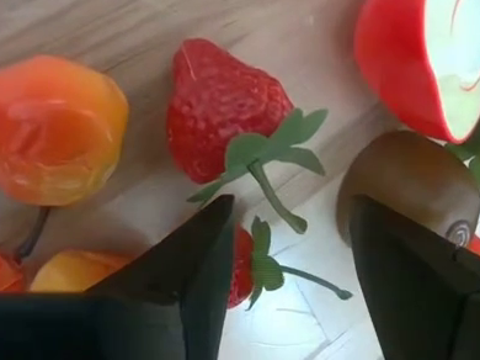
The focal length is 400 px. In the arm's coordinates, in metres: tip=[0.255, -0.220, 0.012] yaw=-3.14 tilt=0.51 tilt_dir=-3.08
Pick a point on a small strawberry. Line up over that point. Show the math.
Small strawberry: at (245, 268)
Spot straight below the gripper: (266, 187)
Offset right in the image ≈ -0.016 m
Offset up in the image ≈ -0.013 m
Image right, in the arm's axes = (cos(yaw), sin(yaw)) = (cos(-3.14), sin(-3.14)) = (-1.000, -0.002)
Image up, in the arm's axes = (-sin(yaw), cos(yaw)) = (0.002, -1.000)
Move = offset right × image right + offset up × image up = -0.016 × (-1.000, -0.002) + (-0.013) × (0.002, -1.000) = (0.016, 0.013) m
Goal = tip + move = (0.255, -0.220) + (0.016, 0.013) = (0.271, -0.207) m
Distance to move = √(0.016² + 0.013²) = 0.021 m
Lined up to begin with (within 0.02 m)? 0.021 ≥ 0.02, so no
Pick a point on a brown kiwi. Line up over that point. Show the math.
Brown kiwi: at (408, 181)
Spot straight below the gripper: (266, 187)
Offset right in the image ≈ 0.040 m
Offset up in the image ≈ 0.001 m
Image right, in the arm's axes = (cos(yaw), sin(yaw)) = (cos(-3.14), sin(-3.14)) = (-1.000, -0.002)
Image up, in the arm's axes = (-sin(yaw), cos(yaw)) = (0.002, -1.000)
Move = offset right × image right + offset up × image up = 0.040 × (-1.000, -0.002) + 0.001 × (0.002, -1.000) = (-0.040, -0.001) m
Goal = tip + move = (0.255, -0.220) + (-0.040, -0.001) = (0.215, -0.221) m
Distance to move = √((-0.040)² + (-0.001)²) = 0.040 m
Lined up to begin with (within 0.02 m)? 0.040 ≥ 0.02, so no
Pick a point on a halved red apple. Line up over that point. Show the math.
Halved red apple: at (432, 28)
Spot straight below the gripper: (266, 187)
Offset right in the image ≈ 0.024 m
Offset up in the image ≈ 0.048 m
Image right, in the arm's axes = (cos(yaw), sin(yaw)) = (cos(-3.14), sin(-3.14)) = (-1.000, -0.002)
Image up, in the arm's axes = (-sin(yaw), cos(yaw)) = (0.002, -1.000)
Move = offset right × image right + offset up × image up = 0.024 × (-1.000, -0.002) + 0.048 × (0.002, -1.000) = (-0.024, -0.048) m
Goal = tip + move = (0.255, -0.220) + (-0.024, -0.048) = (0.231, -0.268) m
Distance to move = √((-0.024)² + (-0.048)²) = 0.054 m
Lined up to begin with (within 0.02 m)? 0.054 ≥ 0.02, so no
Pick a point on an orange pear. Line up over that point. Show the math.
Orange pear: at (33, 125)
Spot straight below the gripper: (266, 187)
Offset right in the image ≈ -0.059 m
Offset up in the image ≈ 0.034 m
Image right, in the arm's axes = (cos(yaw), sin(yaw)) = (cos(-3.14), sin(-3.14)) = (-1.000, -0.002)
Image up, in the arm's axes = (-sin(yaw), cos(yaw)) = (0.002, -1.000)
Move = offset right × image right + offset up × image up = -0.059 × (-1.000, -0.002) + 0.034 × (0.002, -1.000) = (0.059, -0.034) m
Goal = tip + move = (0.255, -0.220) + (0.059, -0.034) = (0.314, -0.254) m
Distance to move = √(0.059² + (-0.034)²) = 0.068 m
Lined up to begin with (within 0.02 m)? 0.068 ≥ 0.02, so no
